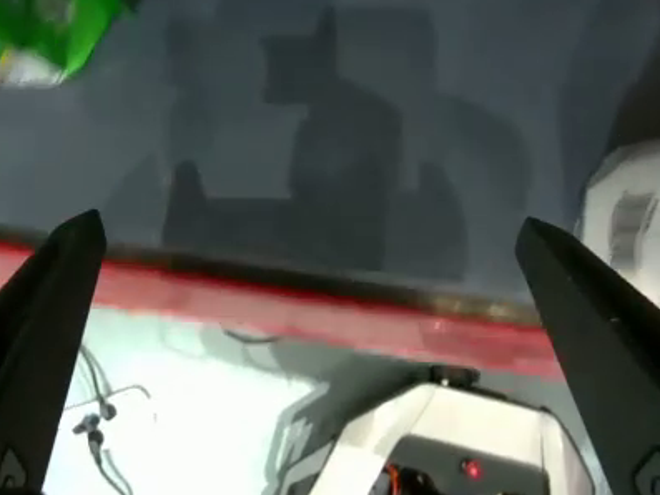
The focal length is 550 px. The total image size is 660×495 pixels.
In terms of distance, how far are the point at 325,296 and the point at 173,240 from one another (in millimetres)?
60

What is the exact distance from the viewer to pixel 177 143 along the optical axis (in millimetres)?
198

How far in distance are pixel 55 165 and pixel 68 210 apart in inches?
0.70

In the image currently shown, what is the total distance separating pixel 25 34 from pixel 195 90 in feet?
0.204

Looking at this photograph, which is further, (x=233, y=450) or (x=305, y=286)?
(x=233, y=450)

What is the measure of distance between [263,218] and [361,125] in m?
0.051

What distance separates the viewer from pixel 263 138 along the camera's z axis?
7.96 inches

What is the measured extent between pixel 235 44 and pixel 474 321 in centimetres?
13.8

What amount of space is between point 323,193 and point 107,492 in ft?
3.358

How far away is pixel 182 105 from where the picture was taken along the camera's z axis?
19.9cm

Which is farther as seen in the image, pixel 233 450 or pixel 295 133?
pixel 233 450

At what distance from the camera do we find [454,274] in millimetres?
207

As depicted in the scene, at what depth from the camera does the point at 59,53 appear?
0.579ft

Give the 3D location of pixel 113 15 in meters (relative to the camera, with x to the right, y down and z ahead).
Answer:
(-0.079, -0.084, 0.191)

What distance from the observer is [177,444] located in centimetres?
101.2

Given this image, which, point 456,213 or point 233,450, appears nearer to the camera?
point 456,213

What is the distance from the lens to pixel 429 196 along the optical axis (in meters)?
0.208

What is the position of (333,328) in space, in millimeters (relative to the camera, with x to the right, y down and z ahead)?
(1, 31, 209)

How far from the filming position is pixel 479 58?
21.3cm

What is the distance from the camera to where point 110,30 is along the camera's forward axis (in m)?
0.198

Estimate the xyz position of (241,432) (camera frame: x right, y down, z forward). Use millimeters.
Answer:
(-172, 360, 1035)
